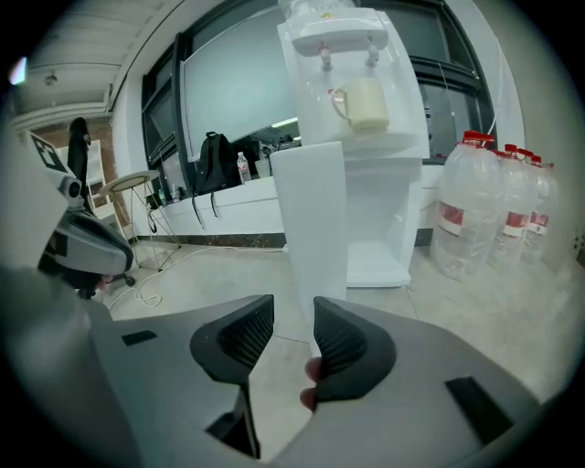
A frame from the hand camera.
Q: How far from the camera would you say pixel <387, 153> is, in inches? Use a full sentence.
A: In this image, the depth of pixel <387, 153> is roughly 9.5 inches.
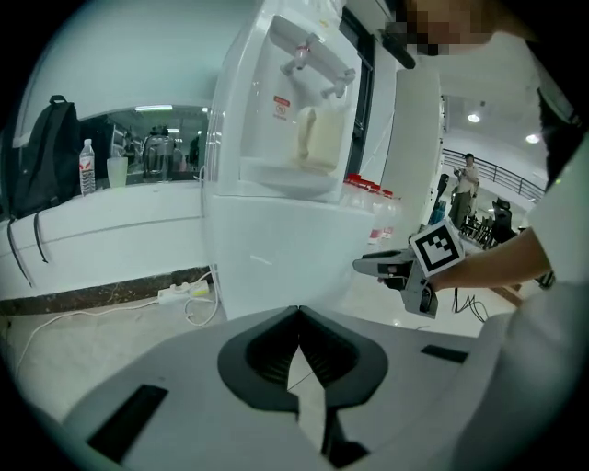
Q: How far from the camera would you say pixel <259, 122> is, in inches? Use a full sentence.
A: In this image, the depth of pixel <259, 122> is roughly 7.3 inches.
